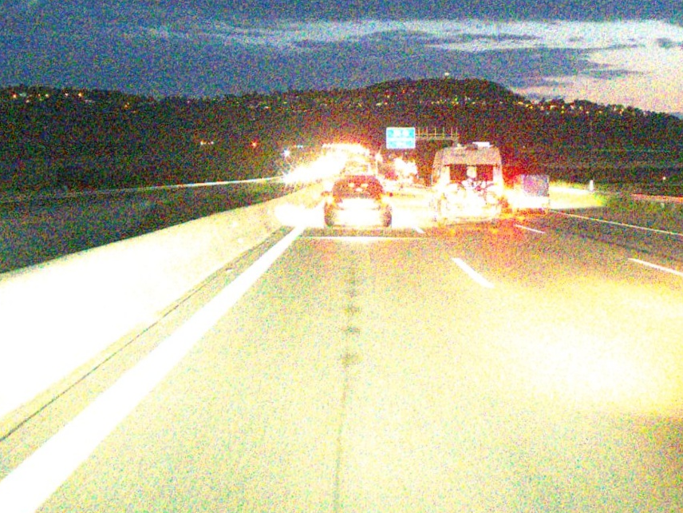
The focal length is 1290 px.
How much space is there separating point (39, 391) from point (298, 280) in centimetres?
1013

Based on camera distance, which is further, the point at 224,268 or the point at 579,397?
the point at 224,268

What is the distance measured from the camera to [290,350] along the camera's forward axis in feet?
37.9

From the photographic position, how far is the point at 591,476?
6714 mm

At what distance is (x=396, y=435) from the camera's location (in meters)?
7.81

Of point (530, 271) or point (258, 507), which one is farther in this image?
point (530, 271)

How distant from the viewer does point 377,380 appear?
9864 mm

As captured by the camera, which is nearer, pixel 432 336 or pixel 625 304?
pixel 432 336

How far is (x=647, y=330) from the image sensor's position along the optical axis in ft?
43.6

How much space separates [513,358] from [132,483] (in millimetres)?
5192

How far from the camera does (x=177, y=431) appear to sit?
25.9 ft

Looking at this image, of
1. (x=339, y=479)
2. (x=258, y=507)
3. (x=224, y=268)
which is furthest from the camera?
(x=224, y=268)

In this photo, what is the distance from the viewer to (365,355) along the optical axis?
11247mm

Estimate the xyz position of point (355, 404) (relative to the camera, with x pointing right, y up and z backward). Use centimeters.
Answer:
(9, -95, -879)

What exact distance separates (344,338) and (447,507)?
6.31 metres

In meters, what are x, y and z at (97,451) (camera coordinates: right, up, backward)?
(-1.35, -1.03, -7.29)

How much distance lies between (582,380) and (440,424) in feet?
7.11

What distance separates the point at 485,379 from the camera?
986cm

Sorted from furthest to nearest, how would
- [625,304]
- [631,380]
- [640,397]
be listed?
[625,304] → [631,380] → [640,397]

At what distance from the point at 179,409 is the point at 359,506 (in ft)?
8.78

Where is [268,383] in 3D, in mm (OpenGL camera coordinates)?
(-540, -892, -9660)

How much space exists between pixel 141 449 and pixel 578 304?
9468 millimetres

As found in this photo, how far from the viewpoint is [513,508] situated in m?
6.08
